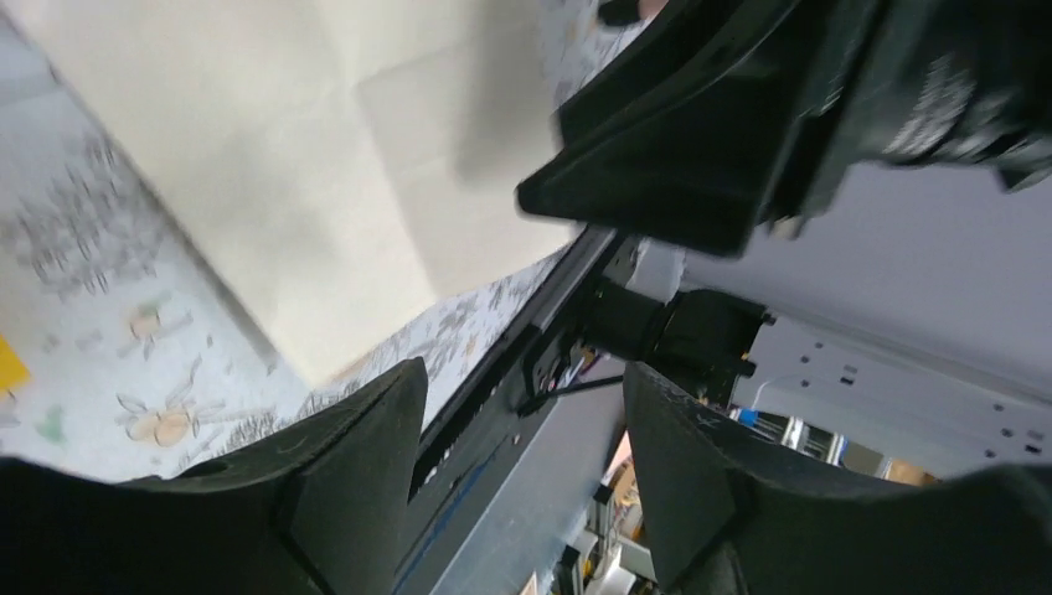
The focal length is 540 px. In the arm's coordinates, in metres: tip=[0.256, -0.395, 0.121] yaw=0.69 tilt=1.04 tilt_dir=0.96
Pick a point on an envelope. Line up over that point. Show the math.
Envelope: pixel (330, 124)
Where the gripper would land: (271, 262)
Offset right in the image ~ 0.038 m
Offset up in the image ~ 0.040 m
Image right, in the arm's axes = (cos(yaw), sin(yaw)) = (cos(0.69), sin(0.69)) = (0.771, 0.637)
Image up, in the arm's axes = (-sin(yaw), cos(yaw)) = (-0.637, 0.771)
Move = offset right * image right + offset up * image up = 0.038 * (0.771, 0.637) + 0.040 * (-0.637, 0.771) = (0.004, 0.055) m
New position = tip + move = (0.256, -0.395) + (0.004, 0.055) = (0.260, -0.340) m
Distance to move = sqrt(0.004**2 + 0.055**2) = 0.055 m
Lined up to begin with (within 0.02 m)? 0.055 >= 0.02, so no
